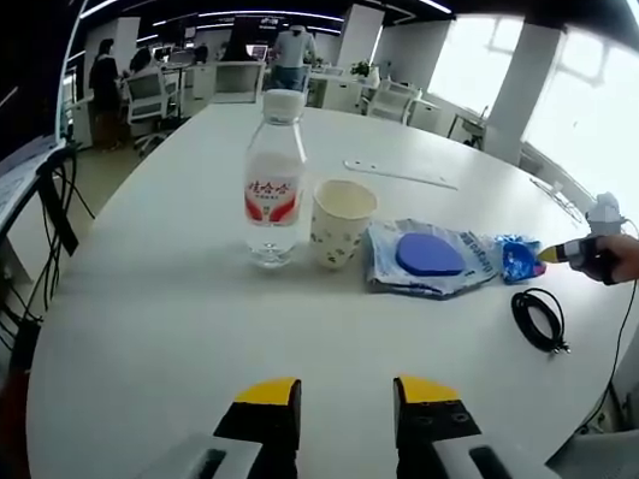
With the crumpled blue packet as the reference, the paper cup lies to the left in the picture.
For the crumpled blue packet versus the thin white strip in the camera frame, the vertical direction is down.
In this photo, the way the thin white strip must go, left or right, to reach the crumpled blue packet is right.
